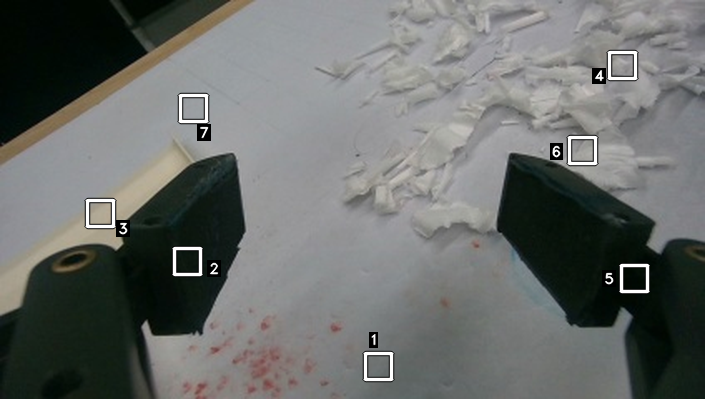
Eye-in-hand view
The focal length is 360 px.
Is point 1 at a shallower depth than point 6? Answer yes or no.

yes

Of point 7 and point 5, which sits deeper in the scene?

point 7

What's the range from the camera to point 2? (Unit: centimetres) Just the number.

7.6

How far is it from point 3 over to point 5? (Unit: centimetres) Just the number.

27.2

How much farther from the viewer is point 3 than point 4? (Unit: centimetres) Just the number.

4.6

